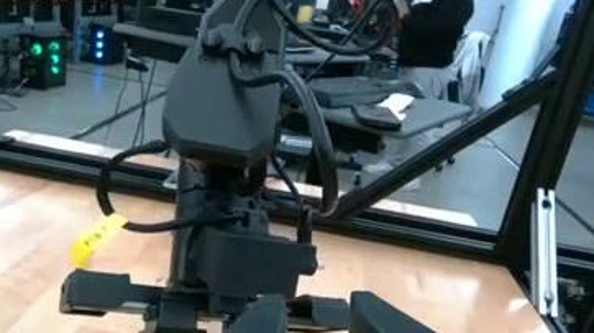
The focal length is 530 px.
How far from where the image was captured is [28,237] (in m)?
0.519

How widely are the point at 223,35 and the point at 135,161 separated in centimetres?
51.6

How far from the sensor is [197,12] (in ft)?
4.344

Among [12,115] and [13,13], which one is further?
[13,13]

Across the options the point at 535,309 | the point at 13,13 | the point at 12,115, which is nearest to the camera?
the point at 535,309

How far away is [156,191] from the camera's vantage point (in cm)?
67.2

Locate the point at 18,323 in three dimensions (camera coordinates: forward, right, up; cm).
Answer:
(38.5, -21.4, -12.1)

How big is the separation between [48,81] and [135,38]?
3.967 metres

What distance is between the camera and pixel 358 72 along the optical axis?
153.8cm

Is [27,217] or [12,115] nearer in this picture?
[27,217]

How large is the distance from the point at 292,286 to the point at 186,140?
0.099 metres

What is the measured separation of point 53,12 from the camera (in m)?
5.125

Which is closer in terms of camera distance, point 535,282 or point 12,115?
point 535,282

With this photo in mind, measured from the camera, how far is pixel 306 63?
122.3cm

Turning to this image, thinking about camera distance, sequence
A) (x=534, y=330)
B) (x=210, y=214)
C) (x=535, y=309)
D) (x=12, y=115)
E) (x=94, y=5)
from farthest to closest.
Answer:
(x=94, y=5)
(x=12, y=115)
(x=535, y=309)
(x=534, y=330)
(x=210, y=214)

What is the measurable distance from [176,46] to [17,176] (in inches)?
25.98

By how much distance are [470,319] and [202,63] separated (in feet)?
1.266

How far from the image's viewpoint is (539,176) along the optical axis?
63.7 cm

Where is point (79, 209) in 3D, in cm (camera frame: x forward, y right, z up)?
(60.6, -25.5, -5.0)

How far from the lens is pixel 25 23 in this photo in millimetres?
4698

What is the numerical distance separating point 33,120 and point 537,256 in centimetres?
381.0

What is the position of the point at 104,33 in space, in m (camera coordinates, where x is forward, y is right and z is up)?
(5.567, -2.020, 1.379)

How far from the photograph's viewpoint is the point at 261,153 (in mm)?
284
